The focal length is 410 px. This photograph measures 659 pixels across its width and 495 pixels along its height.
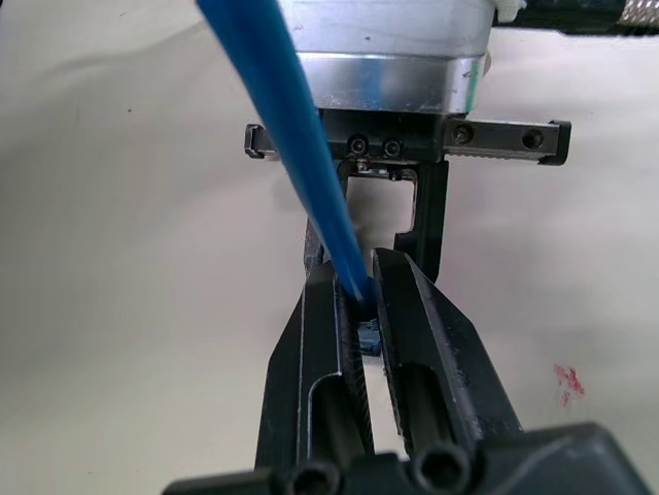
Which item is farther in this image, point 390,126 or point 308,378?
point 390,126

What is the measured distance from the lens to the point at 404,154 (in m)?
0.119

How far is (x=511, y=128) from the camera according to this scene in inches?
4.93

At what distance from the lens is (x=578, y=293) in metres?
0.157

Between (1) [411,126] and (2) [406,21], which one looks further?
(1) [411,126]

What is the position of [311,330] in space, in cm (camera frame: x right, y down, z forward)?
(-0.2, 1.5, 7.3)

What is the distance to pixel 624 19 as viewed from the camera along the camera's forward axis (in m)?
0.087

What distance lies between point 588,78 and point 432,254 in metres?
0.132

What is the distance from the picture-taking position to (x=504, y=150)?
12.6 centimetres

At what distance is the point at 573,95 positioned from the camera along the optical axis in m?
0.184

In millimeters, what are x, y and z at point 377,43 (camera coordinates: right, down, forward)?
(11, -44, 87)

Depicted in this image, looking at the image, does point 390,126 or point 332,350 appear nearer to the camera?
point 332,350

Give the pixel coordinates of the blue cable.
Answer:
(278, 104)

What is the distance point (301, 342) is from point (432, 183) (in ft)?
0.251

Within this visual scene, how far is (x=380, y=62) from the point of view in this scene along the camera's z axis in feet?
0.290

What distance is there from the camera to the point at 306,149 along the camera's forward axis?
57 mm

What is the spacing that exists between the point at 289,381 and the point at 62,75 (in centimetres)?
24.6

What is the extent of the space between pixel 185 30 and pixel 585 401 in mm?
266
